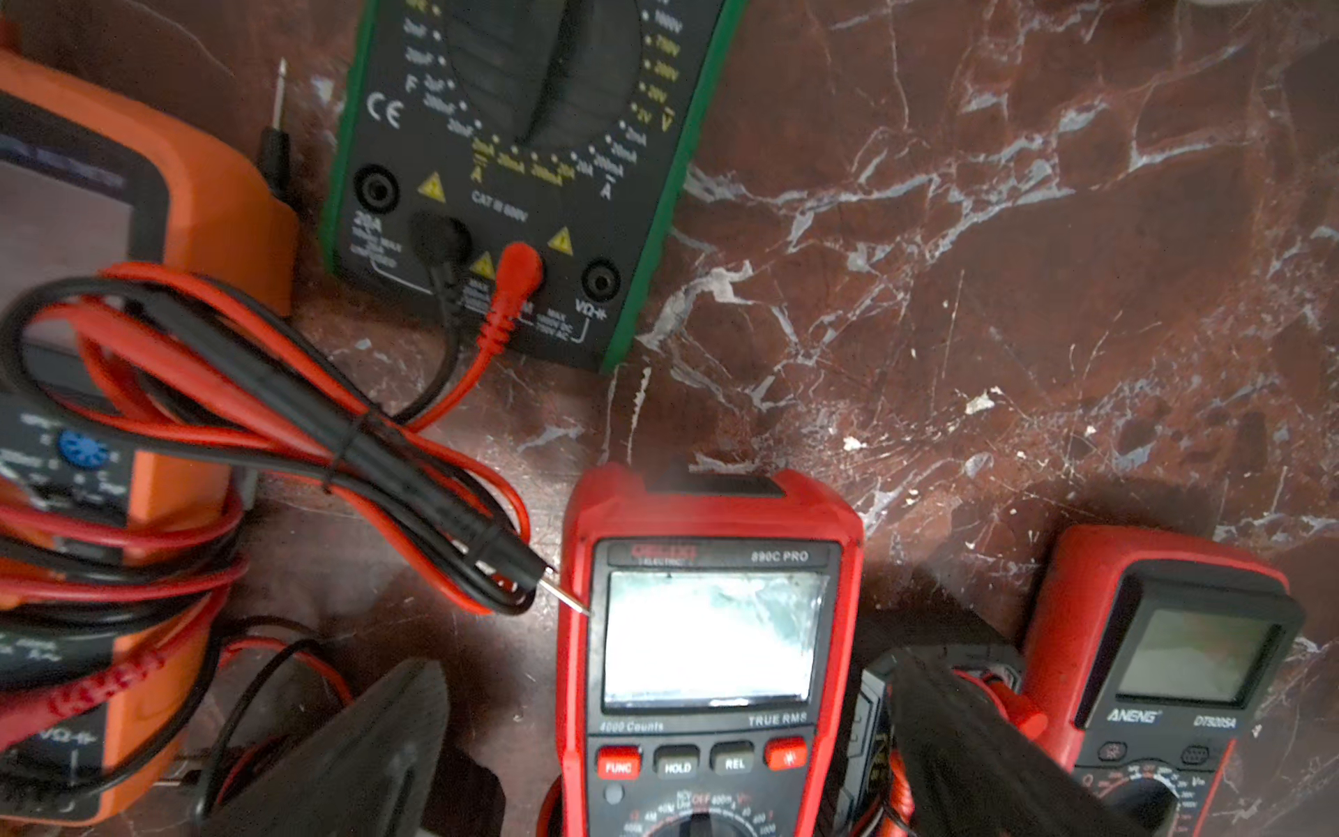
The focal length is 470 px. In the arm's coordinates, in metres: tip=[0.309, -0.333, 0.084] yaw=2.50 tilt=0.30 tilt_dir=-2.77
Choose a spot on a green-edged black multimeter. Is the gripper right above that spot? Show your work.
Green-edged black multimeter: pixel (523, 114)
Going straight down, the gripper lands at: (651, 608)
Gap right in the picture ≈ -0.026 m
Gap up in the picture ≈ 0.110 m
Picture right, in the arm's axes = (cos(yaw), sin(yaw)) = (cos(2.50), sin(2.50)) = (-0.801, 0.598)
Picture up, in the arm's axes = (-sin(yaw), cos(yaw)) = (-0.598, -0.801)
Move = gap right * picture right + gap up * picture up = -0.026 * (-0.801, 0.598) + 0.110 * (-0.598, -0.801) = (-0.045, -0.104) m
Goal = tip + move = (0.309, -0.333) + (-0.045, -0.104) = (0.264, -0.437) m
Distance to move = sqrt((-0.045)^2 + (-0.104)^2) = 0.113 m
Lined up (within 0.02 m)? 0.113 >= 0.02, so no
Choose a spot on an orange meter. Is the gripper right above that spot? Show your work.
Orange meter: pixel (118, 187)
Going straight down, the gripper lands at: (651, 608)
Gap right in the picture ≈ -0.100 m
Gap up in the picture ≈ 0.091 m
Picture right, in the arm's axes = (cos(yaw), sin(yaw)) = (cos(2.50), sin(2.50)) = (-0.801, 0.598)
Picture up, in the arm's axes = (-sin(yaw), cos(yaw)) = (-0.598, -0.801)
Move = gap right * picture right + gap up * picture up = -0.100 * (-0.801, 0.598) + 0.091 * (-0.598, -0.801) = (0.026, -0.133) m
Goal = tip + move = (0.309, -0.333) + (0.026, -0.133) = (0.335, -0.466) m
Distance to move = sqrt(0.026^2 + (-0.133)^2) = 0.136 m
Lined up (within 0.02 m)? 0.136 >= 0.02, so no
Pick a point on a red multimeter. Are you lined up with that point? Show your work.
Red multimeter: pixel (713, 568)
Going straight down, the gripper lands at: (651, 608)
Gap right in the picture ≈ 0.016 m
Gap up in the picture ≈ 0.008 m
Picture right, in the arm's axes = (cos(yaw), sin(yaw)) = (cos(2.50), sin(2.50)) = (-0.801, 0.598)
Picture up, in the arm's axes = (-sin(yaw), cos(yaw)) = (-0.598, -0.801)
Move = gap right * picture right + gap up * picture up = 0.016 * (-0.801, 0.598) + 0.008 * (-0.598, -0.801) = (-0.018, 0.003) m
Goal = tip + move = (0.309, -0.333) + (-0.018, 0.003) = (0.291, -0.330) m
Distance to move = sqrt((-0.018)^2 + 0.003^2) = 0.018 m
Lined up (within 0.02 m)? 0.018 < 0.02, so yes
